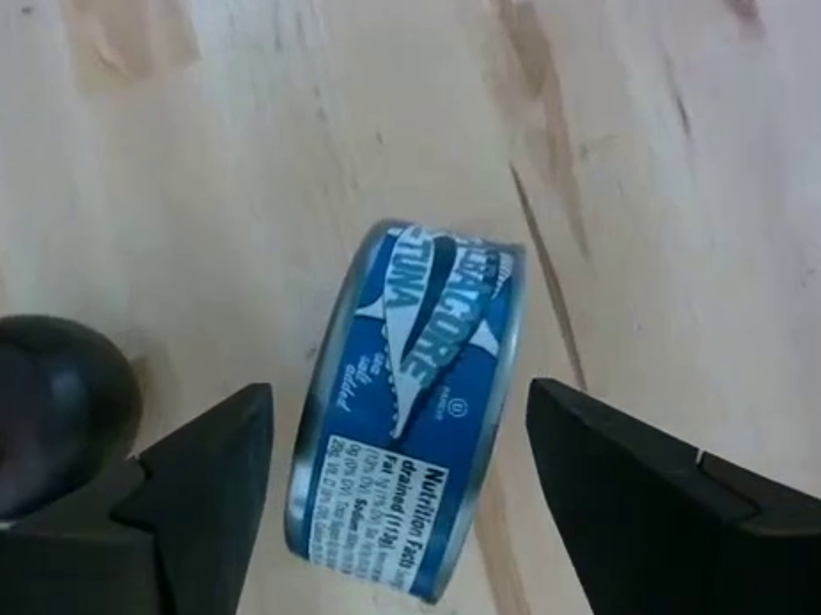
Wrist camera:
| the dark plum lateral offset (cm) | 9.6 left |
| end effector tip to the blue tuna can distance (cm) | 0.9 |
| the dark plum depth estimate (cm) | 14.6 |
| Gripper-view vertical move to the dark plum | down |
